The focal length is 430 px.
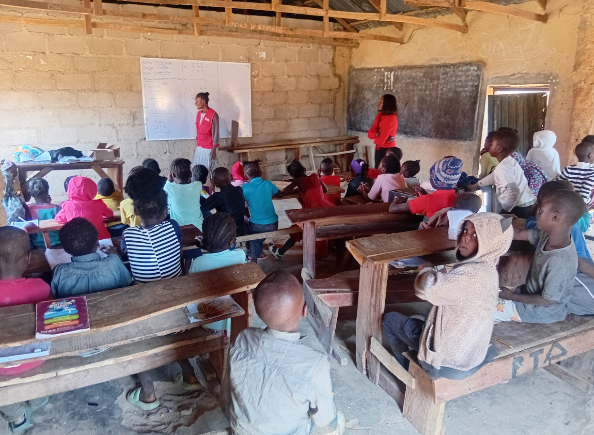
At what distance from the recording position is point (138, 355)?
74.0 inches

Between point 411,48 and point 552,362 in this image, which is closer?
point 552,362

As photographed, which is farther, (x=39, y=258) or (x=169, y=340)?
(x=39, y=258)

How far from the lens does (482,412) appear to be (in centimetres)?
221

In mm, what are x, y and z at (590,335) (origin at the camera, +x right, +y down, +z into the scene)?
(1525, 615, 2234)

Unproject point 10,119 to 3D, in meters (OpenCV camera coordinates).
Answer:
(-3.96, -1.35, 5.94)

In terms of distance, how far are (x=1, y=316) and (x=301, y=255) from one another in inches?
119

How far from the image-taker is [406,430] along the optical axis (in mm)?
2088

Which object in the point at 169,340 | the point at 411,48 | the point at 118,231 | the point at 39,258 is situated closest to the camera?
the point at 169,340

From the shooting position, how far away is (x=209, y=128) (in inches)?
231

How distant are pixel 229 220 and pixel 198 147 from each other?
4.08m

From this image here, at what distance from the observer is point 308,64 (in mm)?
7969

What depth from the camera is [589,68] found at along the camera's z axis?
4551 mm

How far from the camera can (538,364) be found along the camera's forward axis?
2.14 meters

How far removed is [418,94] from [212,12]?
140 inches

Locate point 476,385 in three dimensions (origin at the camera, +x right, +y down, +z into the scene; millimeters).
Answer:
(822, 769, 1967)

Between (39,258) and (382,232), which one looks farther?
(382,232)

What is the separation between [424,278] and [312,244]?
1616mm

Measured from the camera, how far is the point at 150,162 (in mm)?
4395

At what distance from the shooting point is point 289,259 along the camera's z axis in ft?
14.1

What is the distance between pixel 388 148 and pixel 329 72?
3568 millimetres

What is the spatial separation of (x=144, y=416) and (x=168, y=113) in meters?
5.60

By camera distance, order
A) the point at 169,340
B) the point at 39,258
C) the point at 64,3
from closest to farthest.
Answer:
the point at 169,340
the point at 39,258
the point at 64,3
